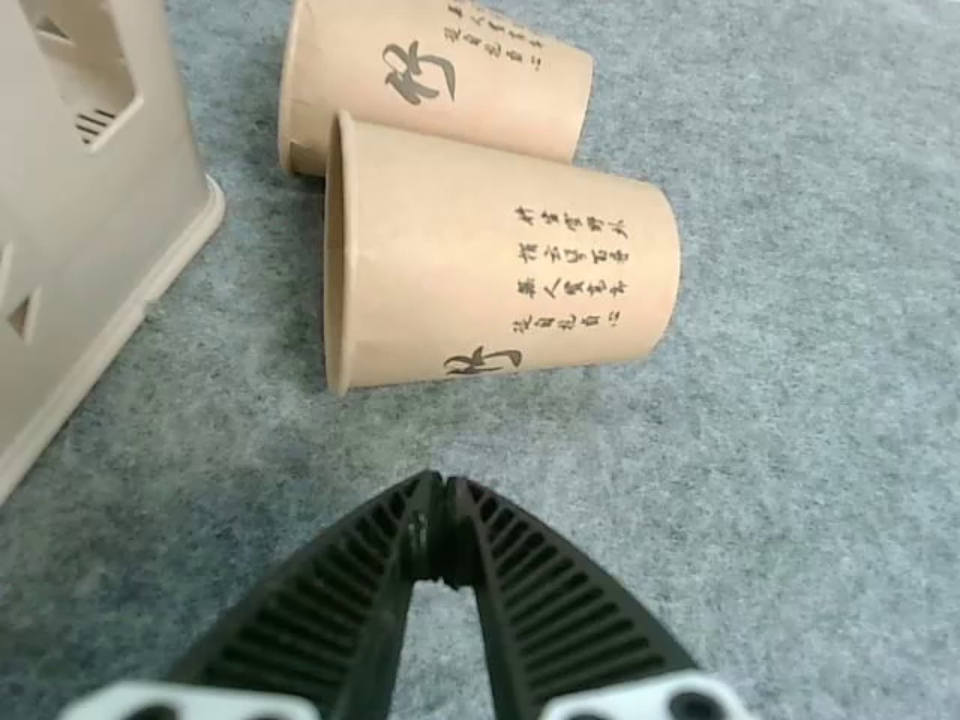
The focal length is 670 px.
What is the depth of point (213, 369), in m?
0.194
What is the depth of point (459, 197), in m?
0.156
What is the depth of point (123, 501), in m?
0.170
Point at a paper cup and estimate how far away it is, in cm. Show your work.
Pixel: (444, 68)
Edges: (281, 87), (590, 87)
Size in pixels = 590 - 281 = 309 px
True size ≈ 9.2 cm
Distance from the camera = focal length * true size / size in pixels = 670 * 9.2 / 309 = 19.9 cm
